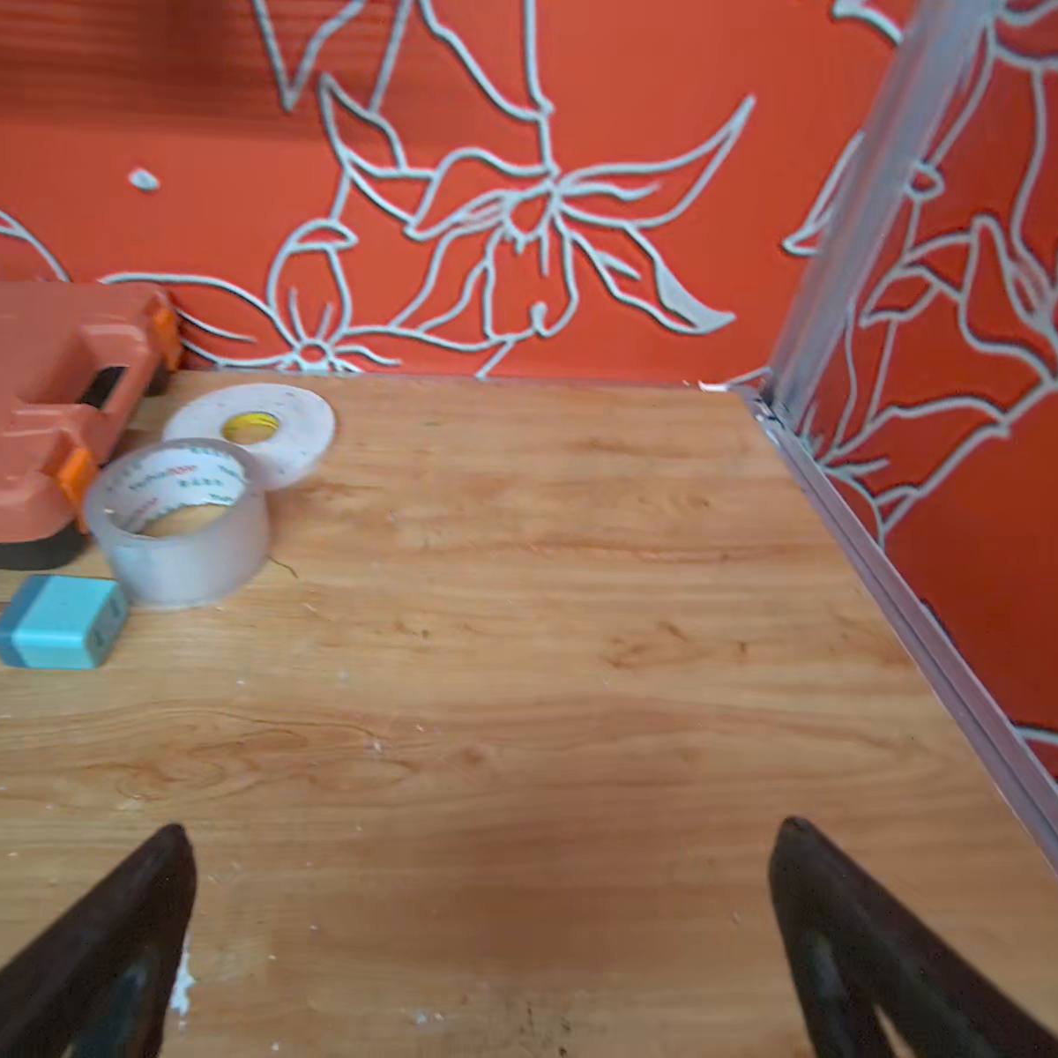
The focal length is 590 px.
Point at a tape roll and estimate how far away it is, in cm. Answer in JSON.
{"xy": [183, 570], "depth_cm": 32.6}
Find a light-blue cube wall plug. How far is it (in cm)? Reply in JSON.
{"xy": [60, 622], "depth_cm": 29.3}
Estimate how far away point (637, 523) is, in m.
0.43
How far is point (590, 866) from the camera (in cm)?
25.9
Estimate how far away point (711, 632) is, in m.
0.36
